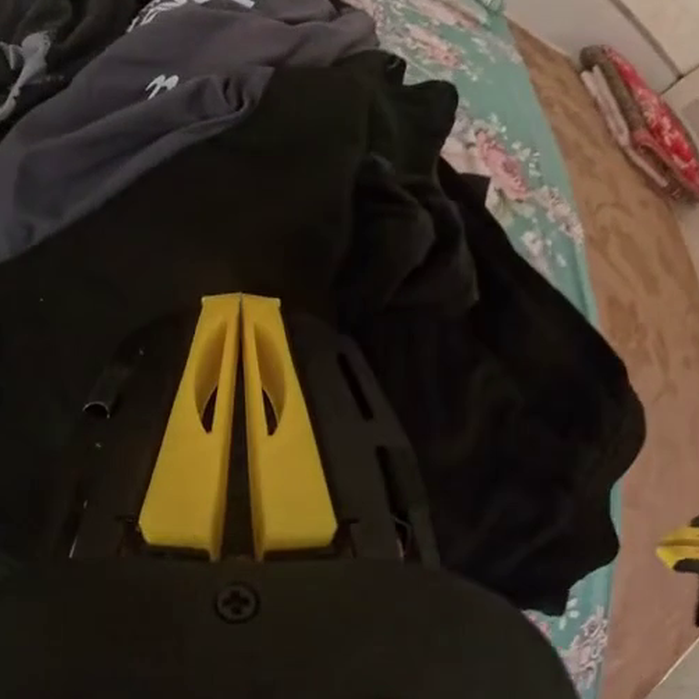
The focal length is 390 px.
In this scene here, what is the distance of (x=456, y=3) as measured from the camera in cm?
114.2

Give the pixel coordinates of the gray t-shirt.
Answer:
(100, 123)

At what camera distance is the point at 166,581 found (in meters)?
0.05

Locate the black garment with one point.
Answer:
[352, 316]

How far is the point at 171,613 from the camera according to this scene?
0.05 m

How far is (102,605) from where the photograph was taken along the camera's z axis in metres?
0.04

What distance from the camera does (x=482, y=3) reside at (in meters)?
1.16

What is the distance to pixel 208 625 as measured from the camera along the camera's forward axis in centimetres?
4.6

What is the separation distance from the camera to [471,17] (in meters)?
1.18

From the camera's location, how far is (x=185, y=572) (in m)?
0.05
